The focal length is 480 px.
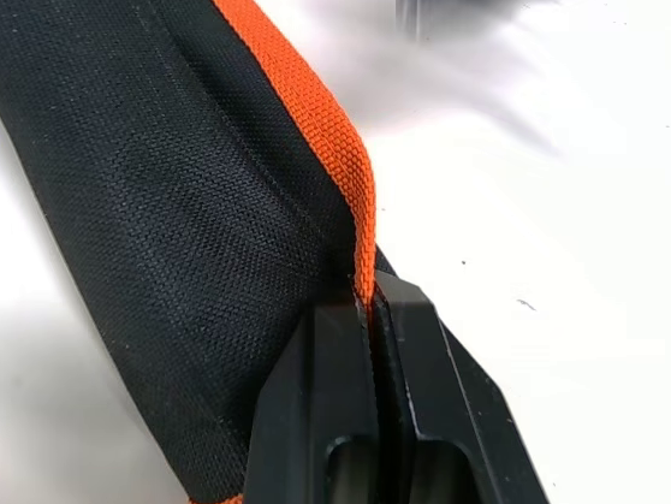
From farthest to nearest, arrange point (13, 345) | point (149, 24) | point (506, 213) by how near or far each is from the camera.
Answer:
point (506, 213) > point (149, 24) > point (13, 345)

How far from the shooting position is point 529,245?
14.3cm

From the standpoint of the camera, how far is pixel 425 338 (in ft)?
0.229

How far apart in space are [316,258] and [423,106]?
0.083 metres

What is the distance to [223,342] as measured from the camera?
84 millimetres

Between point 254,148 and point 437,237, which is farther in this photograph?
point 437,237

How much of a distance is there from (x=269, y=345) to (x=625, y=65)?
0.217m

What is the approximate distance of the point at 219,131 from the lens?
0.104m

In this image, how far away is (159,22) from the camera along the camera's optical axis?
0.371 feet

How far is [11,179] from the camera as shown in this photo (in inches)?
4.02

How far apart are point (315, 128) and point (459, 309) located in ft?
0.192

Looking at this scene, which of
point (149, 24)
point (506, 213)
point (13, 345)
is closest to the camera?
point (13, 345)

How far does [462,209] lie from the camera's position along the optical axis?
0.141 m

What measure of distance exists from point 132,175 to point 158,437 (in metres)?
0.050

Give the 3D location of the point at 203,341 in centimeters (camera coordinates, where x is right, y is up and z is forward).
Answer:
(-2.3, -1.6, 8.3)

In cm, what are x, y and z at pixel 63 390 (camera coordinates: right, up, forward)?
(-5.2, -2.6, 8.9)

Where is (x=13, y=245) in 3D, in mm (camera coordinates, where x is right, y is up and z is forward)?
(-68, 1, 97)

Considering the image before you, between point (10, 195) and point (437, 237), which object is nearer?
point (10, 195)

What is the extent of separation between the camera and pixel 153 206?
0.091 metres

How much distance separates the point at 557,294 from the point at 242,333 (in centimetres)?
9.5

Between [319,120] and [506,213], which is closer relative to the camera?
[319,120]

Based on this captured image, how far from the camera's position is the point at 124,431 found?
0.087m
